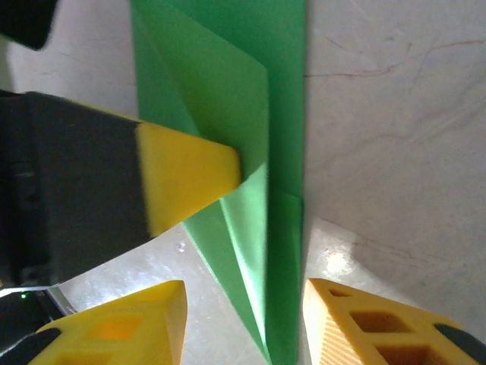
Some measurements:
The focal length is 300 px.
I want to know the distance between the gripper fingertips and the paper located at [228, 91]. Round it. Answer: 8cm.
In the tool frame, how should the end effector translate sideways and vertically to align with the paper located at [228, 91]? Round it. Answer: Left 1cm, up 5cm.
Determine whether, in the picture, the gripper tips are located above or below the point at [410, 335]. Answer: Above.
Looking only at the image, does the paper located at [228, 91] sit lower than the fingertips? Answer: No.
